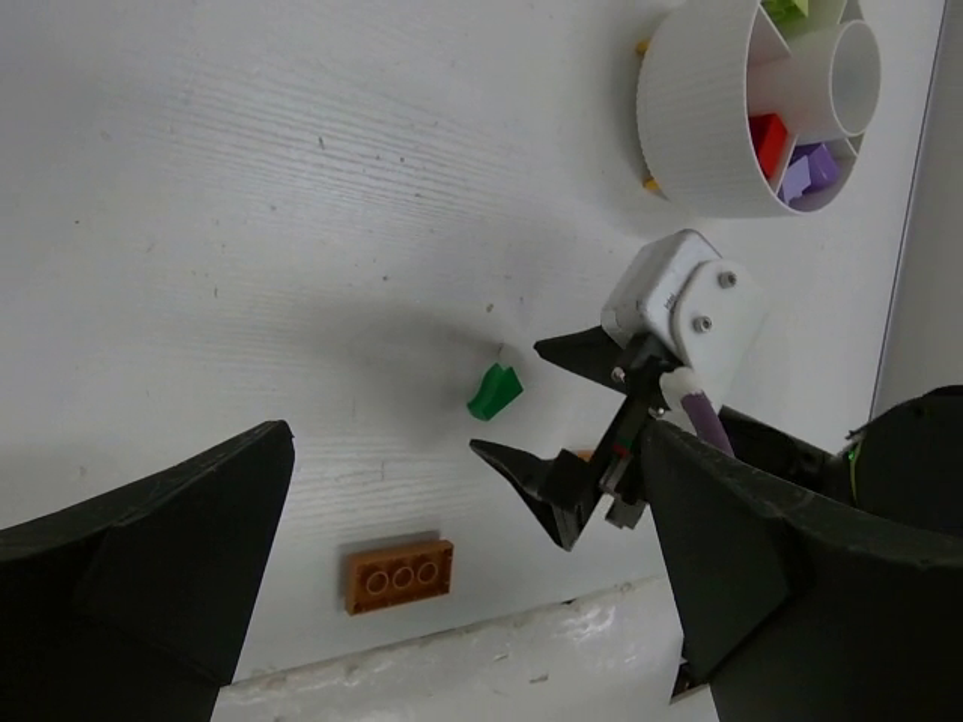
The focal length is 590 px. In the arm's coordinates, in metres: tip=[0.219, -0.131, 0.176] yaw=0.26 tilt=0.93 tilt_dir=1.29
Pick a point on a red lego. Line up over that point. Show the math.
Red lego: pixel (771, 136)
Spot straight below the gripper: (277, 364)
Offset right in the image ≈ 0.260 m
Offset up in the image ≈ 0.123 m
Image right, in the arm's axes = (cos(yaw), sin(yaw)) = (cos(0.26), sin(0.26)) = (0.966, 0.257)
Image up, in the arm's axes = (-sin(yaw), cos(yaw)) = (-0.257, 0.966)
Move = offset right * image right + offset up * image up = 0.260 * (0.966, 0.257) + 0.123 * (-0.257, 0.966) = (0.220, 0.186) m
Goal = tip + move = (0.219, -0.131) + (0.220, 0.186) = (0.439, 0.055) m
Length of the move = sqrt(0.220^2 + 0.186^2) = 0.288 m
Lined up before moving (within 0.02 m)? 0.288 >= 0.02, so no
